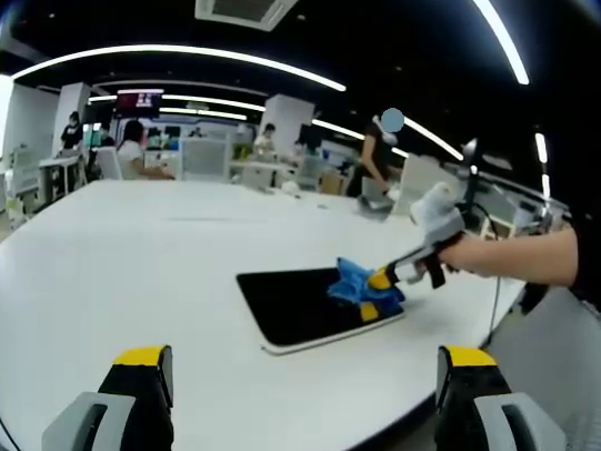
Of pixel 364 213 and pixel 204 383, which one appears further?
pixel 364 213

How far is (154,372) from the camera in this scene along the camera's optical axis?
0.223ft

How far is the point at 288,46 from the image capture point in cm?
327.6

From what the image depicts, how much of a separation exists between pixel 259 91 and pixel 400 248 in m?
5.44

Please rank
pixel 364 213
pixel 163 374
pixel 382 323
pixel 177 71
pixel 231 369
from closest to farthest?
pixel 163 374
pixel 231 369
pixel 382 323
pixel 364 213
pixel 177 71

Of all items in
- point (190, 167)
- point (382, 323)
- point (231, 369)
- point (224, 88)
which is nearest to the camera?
point (231, 369)

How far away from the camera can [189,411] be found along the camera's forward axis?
0.13 metres

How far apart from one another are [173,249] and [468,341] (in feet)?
1.77

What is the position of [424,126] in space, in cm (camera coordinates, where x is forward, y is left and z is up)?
(439.4, -274.0, 225.0)

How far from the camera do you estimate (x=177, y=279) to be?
30.8 cm

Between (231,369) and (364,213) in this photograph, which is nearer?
(231,369)

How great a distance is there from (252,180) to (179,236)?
109.14 inches

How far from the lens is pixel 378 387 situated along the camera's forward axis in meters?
0.19

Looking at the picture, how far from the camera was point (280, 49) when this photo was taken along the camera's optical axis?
3.42 m

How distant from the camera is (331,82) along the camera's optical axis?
4.18 metres

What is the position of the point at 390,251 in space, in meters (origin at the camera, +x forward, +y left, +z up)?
(0.629, -0.253, -0.071)

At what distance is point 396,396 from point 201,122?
6262mm

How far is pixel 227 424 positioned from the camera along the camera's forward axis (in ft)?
0.42

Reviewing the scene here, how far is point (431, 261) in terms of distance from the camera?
285mm

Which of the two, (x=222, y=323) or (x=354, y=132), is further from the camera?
(x=354, y=132)

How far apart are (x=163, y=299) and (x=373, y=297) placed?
1.004ft

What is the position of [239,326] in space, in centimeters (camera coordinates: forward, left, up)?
(25.0, 7.1, -11.6)

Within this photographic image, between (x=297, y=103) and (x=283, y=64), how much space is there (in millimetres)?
1379
